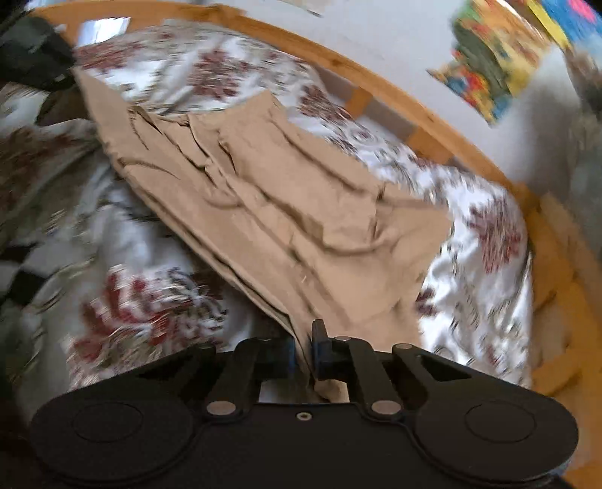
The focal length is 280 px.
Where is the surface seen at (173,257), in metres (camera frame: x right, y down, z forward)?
(-0.134, -0.002, 0.261)

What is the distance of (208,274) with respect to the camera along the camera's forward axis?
263mm

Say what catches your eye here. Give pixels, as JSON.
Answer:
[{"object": "jacket", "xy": [285, 210]}]

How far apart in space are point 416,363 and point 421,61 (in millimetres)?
820

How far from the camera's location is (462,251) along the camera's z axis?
44.7 centimetres

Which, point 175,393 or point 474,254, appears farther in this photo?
point 474,254

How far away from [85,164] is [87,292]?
7.65 inches

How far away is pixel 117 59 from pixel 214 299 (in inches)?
21.17

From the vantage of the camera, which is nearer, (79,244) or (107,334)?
(107,334)

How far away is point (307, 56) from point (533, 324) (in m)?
0.856

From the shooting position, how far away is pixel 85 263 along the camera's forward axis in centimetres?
22.4

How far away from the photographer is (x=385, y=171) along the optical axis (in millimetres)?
543

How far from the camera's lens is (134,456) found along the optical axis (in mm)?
35

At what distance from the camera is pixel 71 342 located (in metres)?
0.179

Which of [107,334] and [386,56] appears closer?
[107,334]

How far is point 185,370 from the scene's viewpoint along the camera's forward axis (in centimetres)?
7.0

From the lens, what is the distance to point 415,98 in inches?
25.61

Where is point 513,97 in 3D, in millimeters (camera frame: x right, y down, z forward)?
(571, -446, 515)
